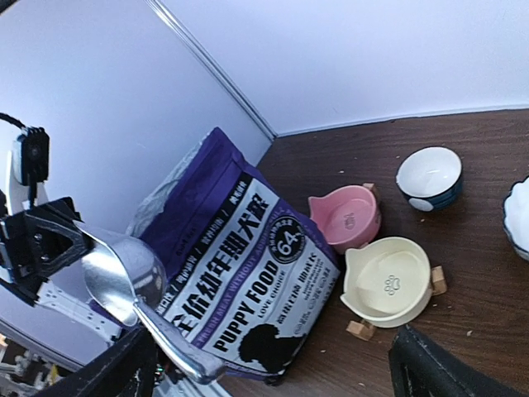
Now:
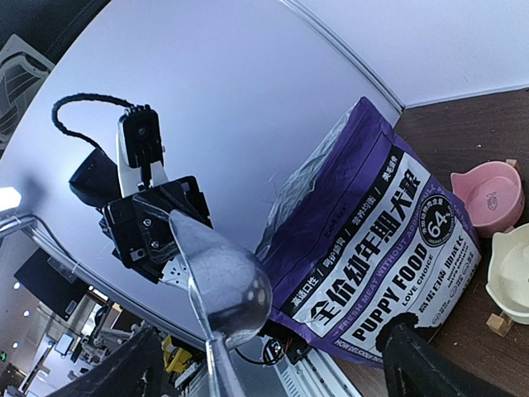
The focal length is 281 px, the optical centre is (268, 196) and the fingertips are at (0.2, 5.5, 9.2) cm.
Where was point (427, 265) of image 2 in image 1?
[280, 280]
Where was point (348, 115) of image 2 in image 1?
[200, 144]
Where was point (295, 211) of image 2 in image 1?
[145, 231]
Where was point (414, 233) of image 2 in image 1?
[263, 251]
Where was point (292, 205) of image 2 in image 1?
[146, 226]
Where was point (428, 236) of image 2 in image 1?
[278, 253]
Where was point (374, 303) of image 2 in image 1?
[230, 316]
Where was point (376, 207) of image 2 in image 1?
[224, 227]
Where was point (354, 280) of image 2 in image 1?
[207, 295]
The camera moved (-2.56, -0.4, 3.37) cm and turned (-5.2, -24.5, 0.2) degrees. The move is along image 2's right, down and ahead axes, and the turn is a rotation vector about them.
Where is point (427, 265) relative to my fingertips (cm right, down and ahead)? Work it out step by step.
Match in image 1: (280, 280)
Lens distortion: too large to triangulate
Depth by eye ≈ 28.3 cm
Right of the camera ≈ 18.5 cm
Down from the camera ≈ 7.9 cm
Offset = (right, down, depth) - fingertips = (18.5, 7.9, 28.3) - (0.2, 5.5, 9.2) = (18.3, 2.4, 19.1) cm
Would the fingertips close on that exact spot? no
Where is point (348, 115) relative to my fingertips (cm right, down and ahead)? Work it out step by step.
Match in image 1: (200, 144)
Lens distortion: too large to triangulate
Depth by eye ≈ 27.6 cm
Right of the camera ≈ 8.3 cm
Down from the camera ≈ -8.4 cm
Offset = (right, down, depth) - fingertips = (8.3, -8.4, 27.6) - (0.2, 5.5, 9.2) = (8.1, -13.9, 18.4) cm
Would the fingertips close on that exact spot? no
